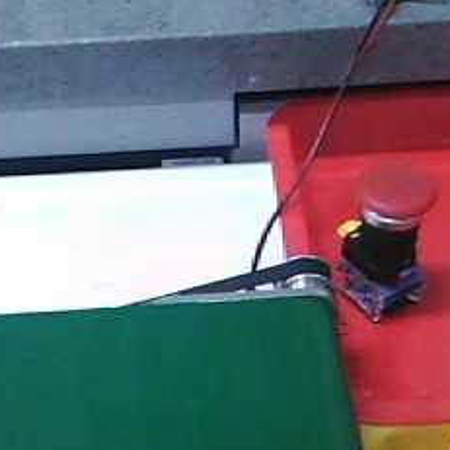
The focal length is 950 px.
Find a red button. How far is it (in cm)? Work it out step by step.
Position in the image: (398, 189)
Endpoints: (359, 190), (437, 190)
Apparent size = 437 - 359 = 78 px
Physical size ~ 3.6 cm
Distance = focal length * physical size / apparent size = 950 * 3.6 / 78 = 43.8 cm
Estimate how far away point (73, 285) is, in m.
0.534
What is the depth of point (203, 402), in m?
0.383
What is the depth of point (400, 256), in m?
0.465
